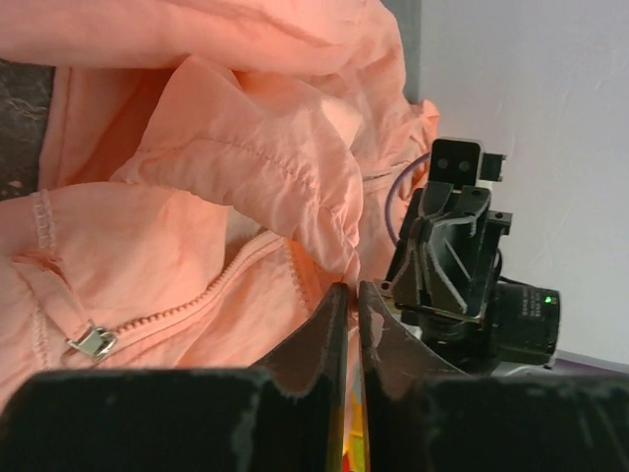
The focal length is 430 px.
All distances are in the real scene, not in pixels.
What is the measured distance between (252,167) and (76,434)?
129 millimetres

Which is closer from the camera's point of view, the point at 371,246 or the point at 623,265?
the point at 371,246

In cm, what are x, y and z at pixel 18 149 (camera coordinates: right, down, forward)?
(-10.3, -3.0, 15.9)

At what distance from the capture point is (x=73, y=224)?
156 mm

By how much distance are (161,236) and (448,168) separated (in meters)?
0.240

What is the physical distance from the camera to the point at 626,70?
0.619 m

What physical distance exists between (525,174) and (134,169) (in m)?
0.706

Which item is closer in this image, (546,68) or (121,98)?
(121,98)

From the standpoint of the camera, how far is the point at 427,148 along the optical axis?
71.3 centimetres

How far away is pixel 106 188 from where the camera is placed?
164 mm

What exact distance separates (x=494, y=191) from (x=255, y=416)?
2.583 feet

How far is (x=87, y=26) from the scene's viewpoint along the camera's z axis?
0.508ft

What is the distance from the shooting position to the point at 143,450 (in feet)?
0.102

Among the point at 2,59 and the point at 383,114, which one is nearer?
the point at 2,59

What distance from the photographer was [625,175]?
649 mm

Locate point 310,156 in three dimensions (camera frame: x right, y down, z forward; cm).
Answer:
(-0.1, -3.0, 16.1)

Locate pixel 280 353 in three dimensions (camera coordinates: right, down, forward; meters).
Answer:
(-0.007, 0.024, 0.087)

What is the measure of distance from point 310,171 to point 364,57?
0.854 feet

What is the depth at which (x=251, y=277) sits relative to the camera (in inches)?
10.68

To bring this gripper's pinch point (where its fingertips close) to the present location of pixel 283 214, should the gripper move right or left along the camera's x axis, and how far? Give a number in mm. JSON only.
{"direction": "left", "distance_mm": 24}

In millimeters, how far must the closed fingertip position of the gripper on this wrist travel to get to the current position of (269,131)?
67

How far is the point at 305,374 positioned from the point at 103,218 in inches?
4.75

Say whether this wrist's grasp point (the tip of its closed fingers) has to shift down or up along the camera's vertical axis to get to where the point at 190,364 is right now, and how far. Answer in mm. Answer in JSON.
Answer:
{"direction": "down", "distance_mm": 48}

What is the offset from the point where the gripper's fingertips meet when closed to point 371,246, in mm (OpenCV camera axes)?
(54, -7, 346)

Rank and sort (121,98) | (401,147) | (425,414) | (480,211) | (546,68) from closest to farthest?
(425,414), (121,98), (480,211), (401,147), (546,68)

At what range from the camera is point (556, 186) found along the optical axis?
0.696 m

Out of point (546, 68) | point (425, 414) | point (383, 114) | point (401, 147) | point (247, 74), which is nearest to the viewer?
point (425, 414)
